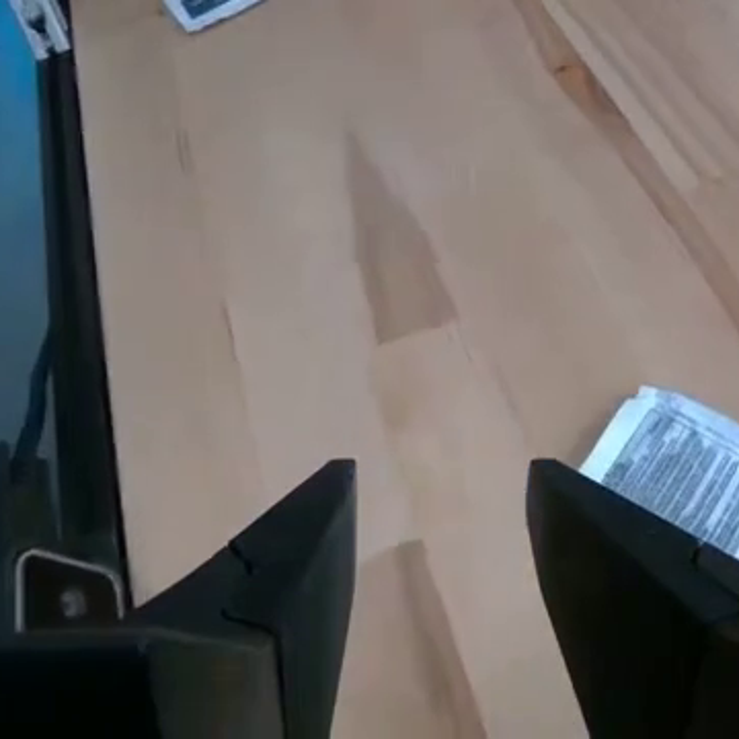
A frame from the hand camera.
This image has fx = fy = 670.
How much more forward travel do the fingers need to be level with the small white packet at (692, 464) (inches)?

3.2

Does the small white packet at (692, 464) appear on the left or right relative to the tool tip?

right

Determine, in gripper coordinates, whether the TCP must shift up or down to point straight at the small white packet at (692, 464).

down

